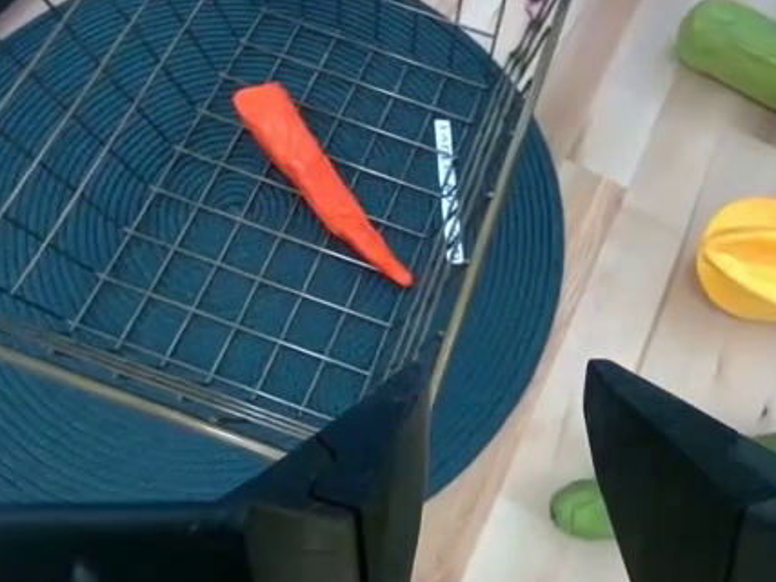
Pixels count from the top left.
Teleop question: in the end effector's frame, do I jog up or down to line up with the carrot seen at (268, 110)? Up
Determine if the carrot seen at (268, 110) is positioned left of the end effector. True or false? True
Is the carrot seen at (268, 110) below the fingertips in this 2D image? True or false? False
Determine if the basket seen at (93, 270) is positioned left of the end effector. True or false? True
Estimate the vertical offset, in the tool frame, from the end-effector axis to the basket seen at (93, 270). Down by 1.8 inches
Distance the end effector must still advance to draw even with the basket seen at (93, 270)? 8.0 inches
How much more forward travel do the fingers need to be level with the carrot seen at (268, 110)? 9.4 inches
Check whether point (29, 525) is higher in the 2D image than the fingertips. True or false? False
